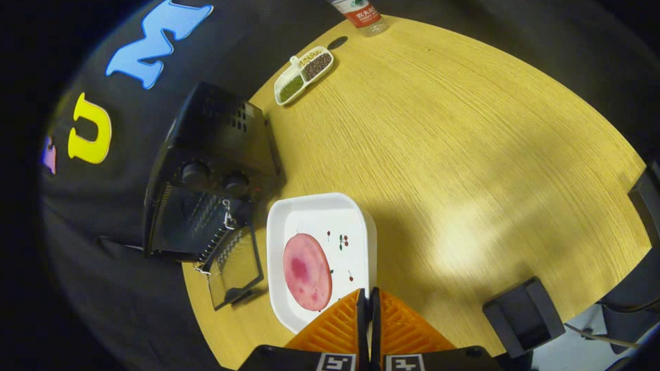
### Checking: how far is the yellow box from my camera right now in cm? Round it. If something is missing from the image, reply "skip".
skip

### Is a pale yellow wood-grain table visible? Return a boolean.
true

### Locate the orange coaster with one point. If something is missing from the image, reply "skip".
skip

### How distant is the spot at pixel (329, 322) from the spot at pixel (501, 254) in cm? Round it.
13

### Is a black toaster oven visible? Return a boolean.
true

